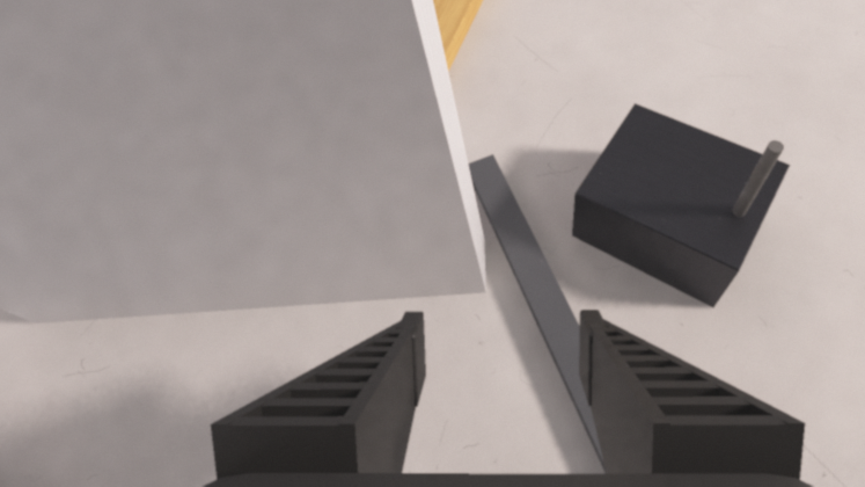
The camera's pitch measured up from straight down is 29 deg.
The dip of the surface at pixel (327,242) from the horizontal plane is 90 deg.
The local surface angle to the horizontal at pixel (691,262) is 90 deg.
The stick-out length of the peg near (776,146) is 0.041 m.
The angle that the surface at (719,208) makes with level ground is 0 deg.
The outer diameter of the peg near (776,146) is 0.005 m.
